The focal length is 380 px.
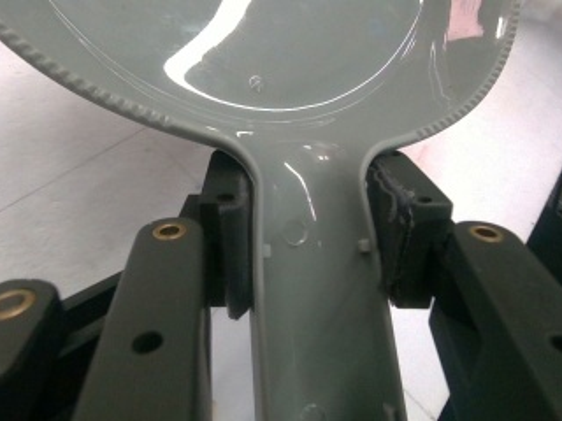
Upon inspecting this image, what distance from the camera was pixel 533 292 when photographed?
0.063 m

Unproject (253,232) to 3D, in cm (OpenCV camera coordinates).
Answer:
(-0.6, 0.5, 9.0)

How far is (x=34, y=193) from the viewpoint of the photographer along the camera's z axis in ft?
0.538

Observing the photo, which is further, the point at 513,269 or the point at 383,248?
the point at 383,248

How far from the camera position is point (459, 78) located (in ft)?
0.411

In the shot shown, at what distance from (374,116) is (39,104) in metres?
0.162

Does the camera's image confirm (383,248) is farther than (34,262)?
No

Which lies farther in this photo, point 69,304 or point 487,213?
point 487,213

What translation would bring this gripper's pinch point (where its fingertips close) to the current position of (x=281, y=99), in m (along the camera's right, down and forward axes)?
(-0.004, -0.030, 0.012)

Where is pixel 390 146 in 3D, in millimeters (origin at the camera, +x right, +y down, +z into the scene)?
(30, -18, 105)

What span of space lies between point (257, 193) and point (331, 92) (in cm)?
5.3

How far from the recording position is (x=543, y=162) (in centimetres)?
28.2

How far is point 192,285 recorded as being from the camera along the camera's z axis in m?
0.064

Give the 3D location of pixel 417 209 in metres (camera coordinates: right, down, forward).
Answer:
(0.029, 0.000, 0.080)

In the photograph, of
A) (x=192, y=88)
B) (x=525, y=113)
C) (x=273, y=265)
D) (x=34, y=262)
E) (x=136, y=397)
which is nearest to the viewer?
(x=136, y=397)

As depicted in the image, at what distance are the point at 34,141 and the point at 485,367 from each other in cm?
19.4

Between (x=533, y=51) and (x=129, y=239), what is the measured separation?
0.391 m

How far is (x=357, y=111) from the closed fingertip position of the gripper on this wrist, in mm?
37

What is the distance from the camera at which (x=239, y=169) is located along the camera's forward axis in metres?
0.097

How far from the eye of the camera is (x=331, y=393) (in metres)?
0.082

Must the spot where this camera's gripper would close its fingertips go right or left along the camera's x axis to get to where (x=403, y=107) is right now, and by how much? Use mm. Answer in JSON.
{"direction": "right", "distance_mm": 34}

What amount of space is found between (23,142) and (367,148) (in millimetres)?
158

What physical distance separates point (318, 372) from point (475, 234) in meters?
0.045

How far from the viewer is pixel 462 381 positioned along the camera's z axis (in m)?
0.071

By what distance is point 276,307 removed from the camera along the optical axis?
0.088 metres

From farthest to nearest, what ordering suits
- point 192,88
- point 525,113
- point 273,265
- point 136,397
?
point 525,113 → point 192,88 → point 273,265 → point 136,397

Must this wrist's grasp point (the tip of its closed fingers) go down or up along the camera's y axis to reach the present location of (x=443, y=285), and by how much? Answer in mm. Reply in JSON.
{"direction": "down", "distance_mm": 21}
